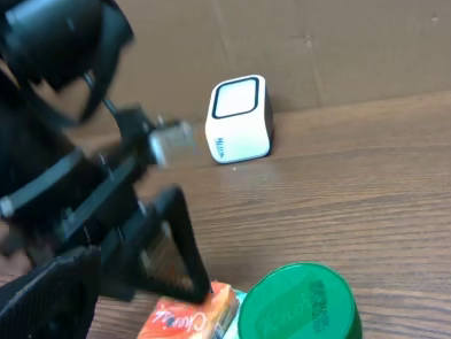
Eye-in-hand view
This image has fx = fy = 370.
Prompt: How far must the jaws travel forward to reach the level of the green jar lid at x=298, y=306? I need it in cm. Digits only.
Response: 7.3

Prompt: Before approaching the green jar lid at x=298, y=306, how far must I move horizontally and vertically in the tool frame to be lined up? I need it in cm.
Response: right: 0.9; down: 10.0

